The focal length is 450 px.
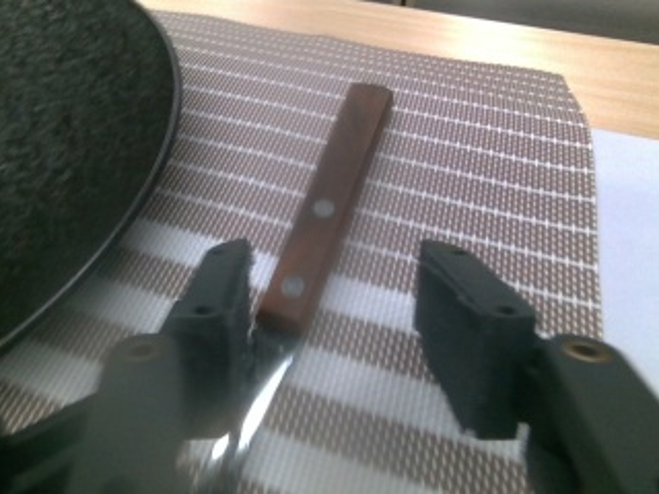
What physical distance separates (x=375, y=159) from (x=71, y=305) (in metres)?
0.102

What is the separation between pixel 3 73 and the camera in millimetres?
152

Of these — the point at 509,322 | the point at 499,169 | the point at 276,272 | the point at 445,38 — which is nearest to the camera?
the point at 509,322

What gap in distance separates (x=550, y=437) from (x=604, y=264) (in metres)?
0.082

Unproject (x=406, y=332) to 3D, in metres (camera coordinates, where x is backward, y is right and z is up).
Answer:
(-0.115, 0.019, -0.022)

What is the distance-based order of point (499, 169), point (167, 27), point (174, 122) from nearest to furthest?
point (174, 122) → point (499, 169) → point (167, 27)

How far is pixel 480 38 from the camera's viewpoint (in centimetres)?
22.2

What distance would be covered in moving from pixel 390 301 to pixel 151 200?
0.079 metres

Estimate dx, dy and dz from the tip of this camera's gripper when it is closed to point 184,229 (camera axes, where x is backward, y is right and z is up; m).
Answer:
(-0.017, -0.043, 0.014)

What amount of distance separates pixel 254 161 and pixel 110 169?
4.6 centimetres

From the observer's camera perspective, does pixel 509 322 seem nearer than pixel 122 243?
Yes

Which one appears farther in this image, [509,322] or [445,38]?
[445,38]

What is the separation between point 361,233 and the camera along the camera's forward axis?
13.2cm

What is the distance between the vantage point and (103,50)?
149 millimetres

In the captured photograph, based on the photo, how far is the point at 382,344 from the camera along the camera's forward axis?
0.371 ft

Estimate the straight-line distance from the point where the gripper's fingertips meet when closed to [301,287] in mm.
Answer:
18

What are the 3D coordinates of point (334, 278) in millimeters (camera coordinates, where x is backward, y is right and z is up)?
(-121, 1, -9)

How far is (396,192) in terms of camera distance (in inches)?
5.59

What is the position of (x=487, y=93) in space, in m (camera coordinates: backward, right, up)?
(-0.177, 0.060, 0.059)

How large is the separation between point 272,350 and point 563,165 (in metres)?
0.115

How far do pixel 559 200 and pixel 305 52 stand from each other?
11.6 cm

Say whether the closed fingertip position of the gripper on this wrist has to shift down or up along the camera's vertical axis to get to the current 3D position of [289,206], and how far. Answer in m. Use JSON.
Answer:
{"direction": "up", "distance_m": 0.021}

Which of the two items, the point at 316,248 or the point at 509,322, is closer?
the point at 509,322

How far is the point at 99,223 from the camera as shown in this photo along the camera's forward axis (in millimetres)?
104

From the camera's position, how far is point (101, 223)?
0.339 feet

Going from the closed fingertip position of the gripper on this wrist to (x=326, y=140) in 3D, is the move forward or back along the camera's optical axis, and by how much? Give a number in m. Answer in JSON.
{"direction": "forward", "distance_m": 0.041}

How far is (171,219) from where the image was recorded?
13.2cm
